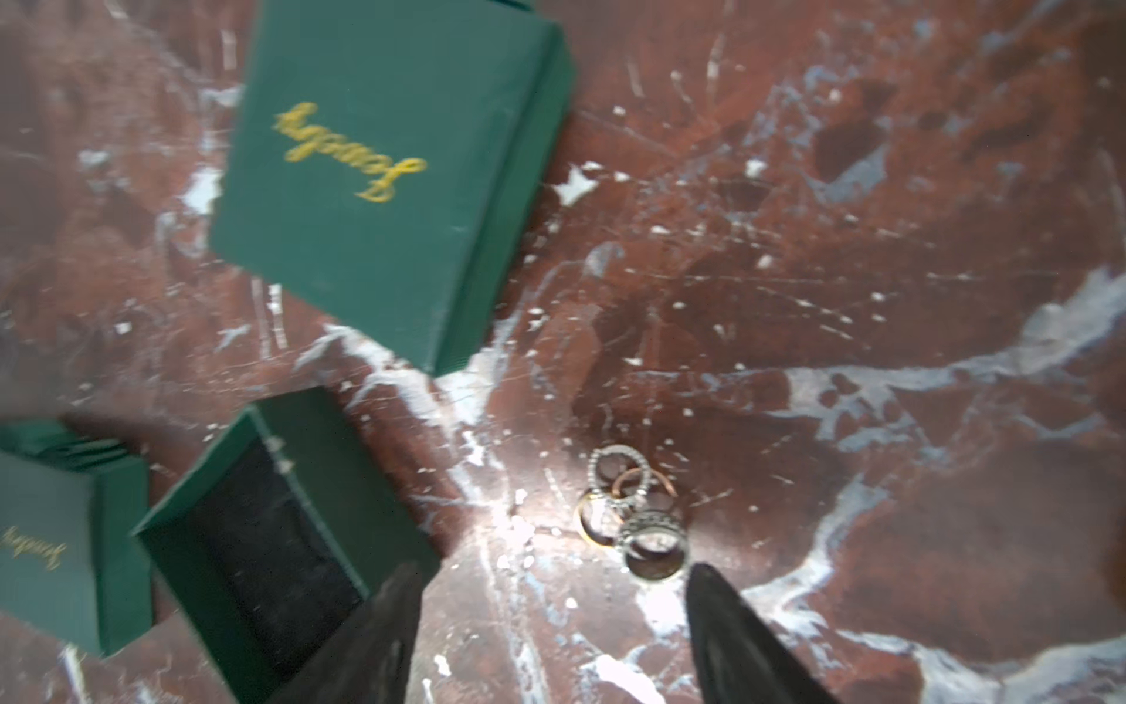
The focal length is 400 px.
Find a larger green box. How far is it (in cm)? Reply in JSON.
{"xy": [404, 101], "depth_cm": 9.8}
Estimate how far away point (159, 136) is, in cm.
16.8
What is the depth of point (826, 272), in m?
0.111
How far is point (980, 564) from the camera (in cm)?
10.9
